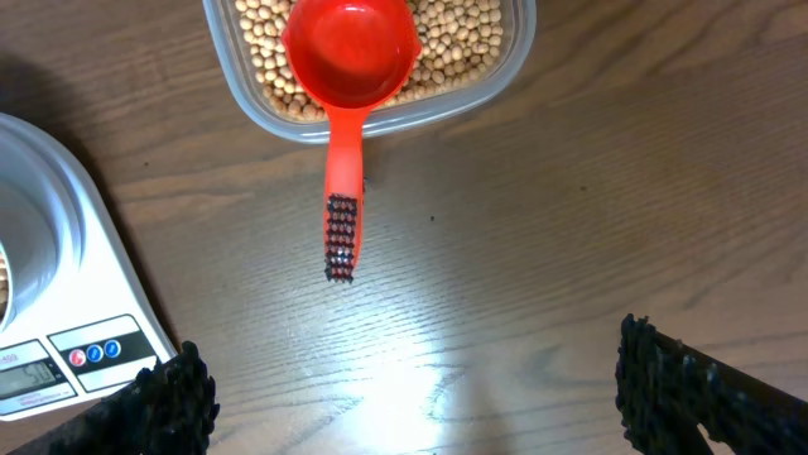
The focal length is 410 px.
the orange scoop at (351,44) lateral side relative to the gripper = left
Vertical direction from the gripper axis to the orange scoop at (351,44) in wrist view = up
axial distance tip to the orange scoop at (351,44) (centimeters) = 16.2
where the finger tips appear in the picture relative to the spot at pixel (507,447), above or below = above
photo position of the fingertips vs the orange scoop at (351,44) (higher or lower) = lower
